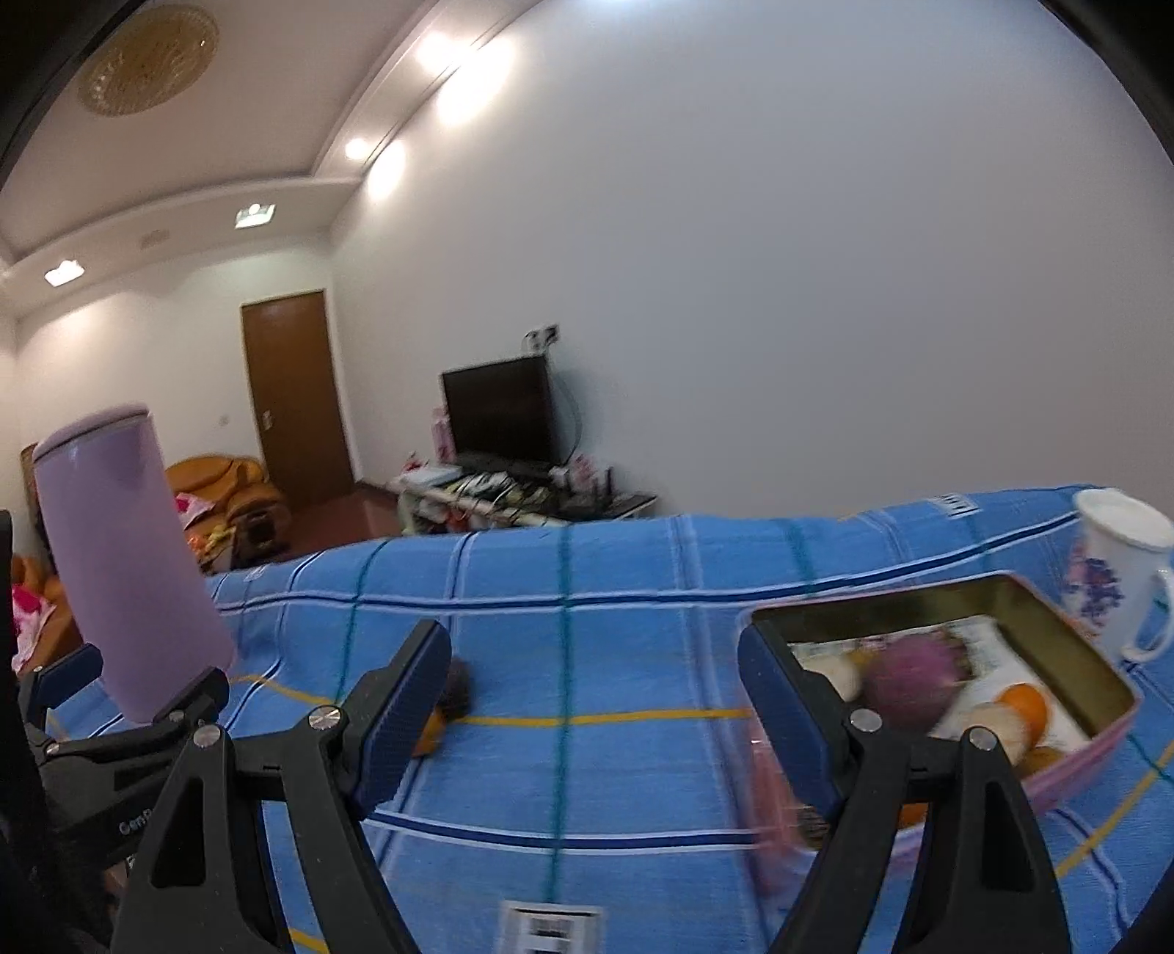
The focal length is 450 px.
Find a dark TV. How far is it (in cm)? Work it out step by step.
Pixel: (499, 410)
Edge pixels: (493, 362), (507, 460)
Apparent size = sqrt((507 - 493)^2 + (460 - 362)^2) = 99 px
True size ≈ 42.5 cm
Distance from the camera = focal length * true size / apparent size = 450 * 42.5 / 99 = 193.2 cm
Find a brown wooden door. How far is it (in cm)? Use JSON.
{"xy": [296, 396], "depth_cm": 345.8}
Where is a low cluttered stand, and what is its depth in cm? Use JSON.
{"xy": [513, 500], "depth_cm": 166.9}
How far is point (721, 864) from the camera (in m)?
0.13
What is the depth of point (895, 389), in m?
0.95
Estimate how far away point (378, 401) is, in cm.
316.8
